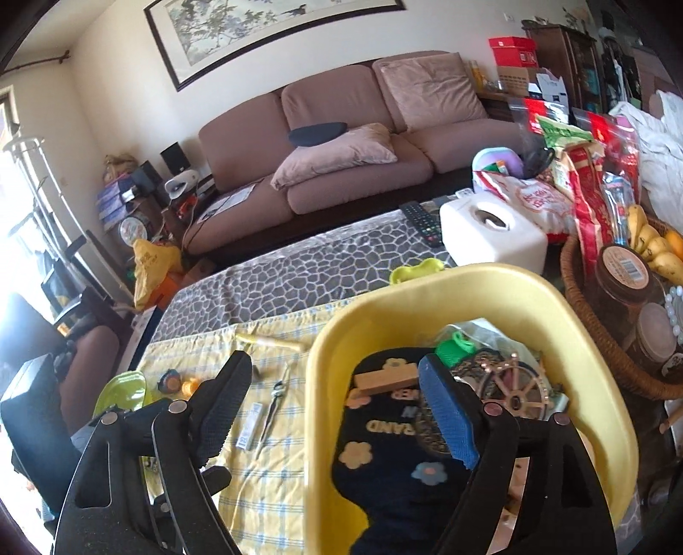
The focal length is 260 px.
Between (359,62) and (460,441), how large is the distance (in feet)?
6.207

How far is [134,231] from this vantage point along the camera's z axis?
138.6cm

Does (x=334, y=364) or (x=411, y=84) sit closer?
(x=334, y=364)

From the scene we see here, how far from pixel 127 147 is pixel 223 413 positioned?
240.9 cm

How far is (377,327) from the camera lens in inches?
9.29

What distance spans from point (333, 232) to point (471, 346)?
514 millimetres

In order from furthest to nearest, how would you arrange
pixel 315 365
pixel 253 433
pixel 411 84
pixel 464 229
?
1. pixel 411 84
2. pixel 464 229
3. pixel 253 433
4. pixel 315 365

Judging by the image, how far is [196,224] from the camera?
3.911 ft

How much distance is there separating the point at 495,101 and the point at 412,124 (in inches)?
21.72

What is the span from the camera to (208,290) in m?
0.656

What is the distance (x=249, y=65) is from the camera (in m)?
1.222

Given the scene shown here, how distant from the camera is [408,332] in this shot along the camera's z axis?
24.4 centimetres

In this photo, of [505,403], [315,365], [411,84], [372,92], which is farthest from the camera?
[372,92]

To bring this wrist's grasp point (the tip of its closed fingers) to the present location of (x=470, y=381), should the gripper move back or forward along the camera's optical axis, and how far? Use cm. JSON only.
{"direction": "forward", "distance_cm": 2.7}

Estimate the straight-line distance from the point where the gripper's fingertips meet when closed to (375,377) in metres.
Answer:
0.078

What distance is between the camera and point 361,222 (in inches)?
25.26

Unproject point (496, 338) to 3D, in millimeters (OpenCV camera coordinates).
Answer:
(124, 42, 173)

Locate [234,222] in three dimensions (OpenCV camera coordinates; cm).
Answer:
(-45.7, -28.0, 111.6)

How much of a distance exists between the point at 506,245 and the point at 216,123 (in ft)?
5.837

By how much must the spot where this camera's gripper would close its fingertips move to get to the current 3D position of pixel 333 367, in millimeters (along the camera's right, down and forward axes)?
(-3, 32, 77)

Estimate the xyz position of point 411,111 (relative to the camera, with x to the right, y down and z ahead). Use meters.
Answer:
(0.437, -0.987, 1.227)

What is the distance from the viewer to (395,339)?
246 mm

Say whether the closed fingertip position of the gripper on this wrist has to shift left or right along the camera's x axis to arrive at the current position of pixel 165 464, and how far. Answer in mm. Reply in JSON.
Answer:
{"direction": "left", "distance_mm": 46}

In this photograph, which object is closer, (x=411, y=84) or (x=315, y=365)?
(x=315, y=365)

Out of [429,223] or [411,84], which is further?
[411,84]

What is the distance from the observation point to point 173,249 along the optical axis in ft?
3.730

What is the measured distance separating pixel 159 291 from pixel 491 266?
4.447ft
